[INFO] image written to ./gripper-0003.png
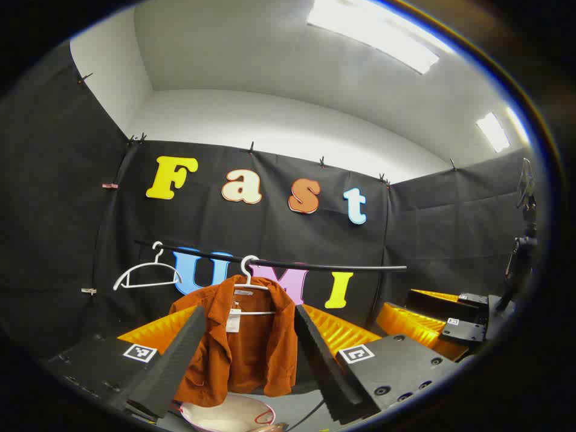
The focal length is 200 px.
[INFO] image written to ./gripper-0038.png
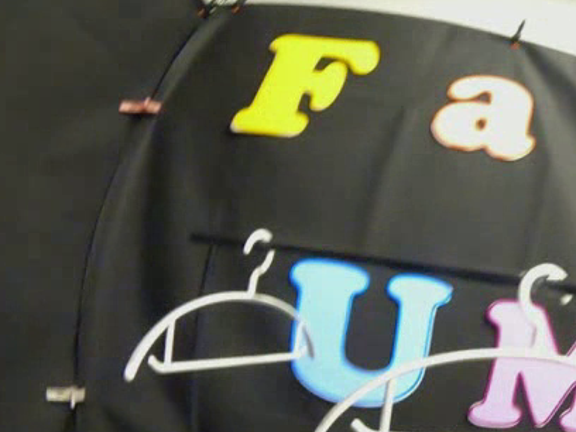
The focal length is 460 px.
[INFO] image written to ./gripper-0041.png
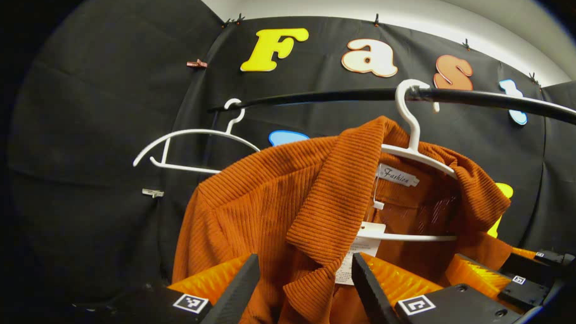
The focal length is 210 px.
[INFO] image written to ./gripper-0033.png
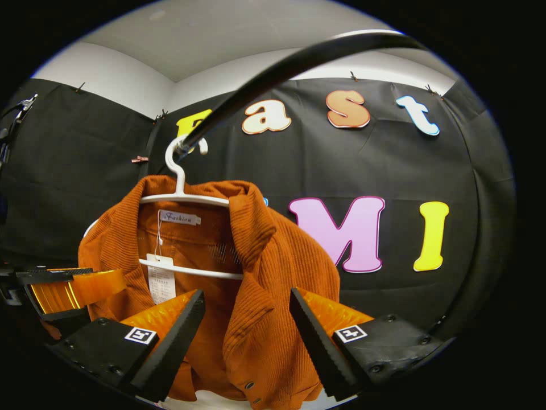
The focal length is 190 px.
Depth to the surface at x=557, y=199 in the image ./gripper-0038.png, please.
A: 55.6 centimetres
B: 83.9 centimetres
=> B
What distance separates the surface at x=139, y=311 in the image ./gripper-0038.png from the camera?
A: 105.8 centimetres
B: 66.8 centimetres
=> A
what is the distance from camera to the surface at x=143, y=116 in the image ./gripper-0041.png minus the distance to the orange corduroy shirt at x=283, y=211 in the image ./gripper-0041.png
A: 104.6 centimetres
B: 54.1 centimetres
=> B
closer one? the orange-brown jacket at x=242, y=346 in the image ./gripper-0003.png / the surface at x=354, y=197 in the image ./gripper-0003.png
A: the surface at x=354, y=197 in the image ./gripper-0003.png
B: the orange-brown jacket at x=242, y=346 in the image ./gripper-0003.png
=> B
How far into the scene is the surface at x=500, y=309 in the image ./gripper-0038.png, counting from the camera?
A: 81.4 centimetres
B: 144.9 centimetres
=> A
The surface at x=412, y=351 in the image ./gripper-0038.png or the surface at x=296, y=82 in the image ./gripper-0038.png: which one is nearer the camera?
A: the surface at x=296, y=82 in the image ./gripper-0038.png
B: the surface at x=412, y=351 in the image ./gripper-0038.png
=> B
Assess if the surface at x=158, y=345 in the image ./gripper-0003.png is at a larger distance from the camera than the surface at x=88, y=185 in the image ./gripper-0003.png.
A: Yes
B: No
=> B
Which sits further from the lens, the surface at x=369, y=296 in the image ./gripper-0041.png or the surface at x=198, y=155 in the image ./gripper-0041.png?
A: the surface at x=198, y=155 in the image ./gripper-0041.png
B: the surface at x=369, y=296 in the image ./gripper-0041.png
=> A
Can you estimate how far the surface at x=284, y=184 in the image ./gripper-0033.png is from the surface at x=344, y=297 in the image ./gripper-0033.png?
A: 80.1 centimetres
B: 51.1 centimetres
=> B
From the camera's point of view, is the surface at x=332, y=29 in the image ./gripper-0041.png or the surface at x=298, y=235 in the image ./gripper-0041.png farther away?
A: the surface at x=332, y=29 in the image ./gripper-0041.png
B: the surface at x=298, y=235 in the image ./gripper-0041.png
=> A
